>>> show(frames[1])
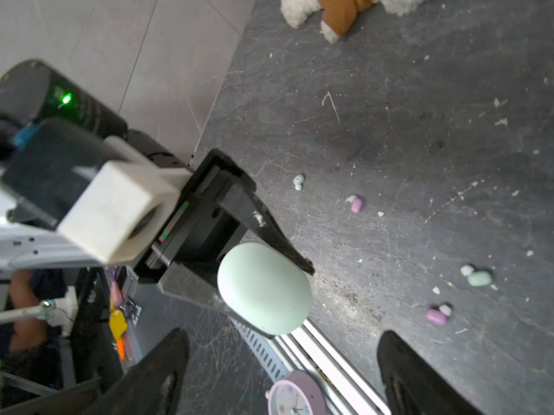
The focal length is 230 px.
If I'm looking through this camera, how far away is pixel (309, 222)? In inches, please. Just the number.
16
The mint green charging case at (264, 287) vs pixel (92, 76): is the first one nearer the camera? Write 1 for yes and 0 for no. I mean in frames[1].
1
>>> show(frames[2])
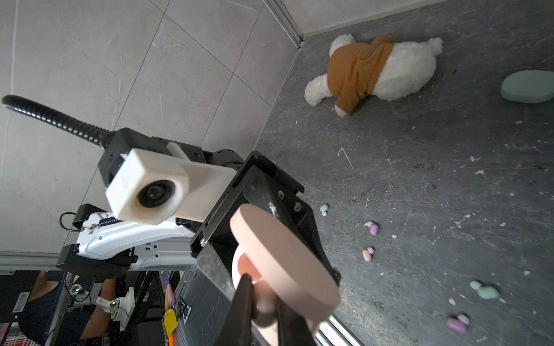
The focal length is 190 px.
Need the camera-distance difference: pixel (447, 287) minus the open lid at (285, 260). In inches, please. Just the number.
9
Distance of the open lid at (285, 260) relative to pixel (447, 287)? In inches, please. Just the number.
16
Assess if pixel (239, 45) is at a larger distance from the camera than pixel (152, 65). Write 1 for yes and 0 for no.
1
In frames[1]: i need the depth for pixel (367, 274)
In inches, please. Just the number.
13
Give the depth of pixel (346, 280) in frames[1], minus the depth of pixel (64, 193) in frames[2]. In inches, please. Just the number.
-7
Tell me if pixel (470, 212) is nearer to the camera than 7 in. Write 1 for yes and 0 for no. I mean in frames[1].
0
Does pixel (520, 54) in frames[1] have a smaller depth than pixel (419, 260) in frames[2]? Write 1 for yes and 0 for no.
1
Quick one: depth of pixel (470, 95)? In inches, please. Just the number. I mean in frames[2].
14
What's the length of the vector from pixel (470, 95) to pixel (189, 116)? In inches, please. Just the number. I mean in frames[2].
28
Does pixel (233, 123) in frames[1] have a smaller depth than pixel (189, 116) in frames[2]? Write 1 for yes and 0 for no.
1
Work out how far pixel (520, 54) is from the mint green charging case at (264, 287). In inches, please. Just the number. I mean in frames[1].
15
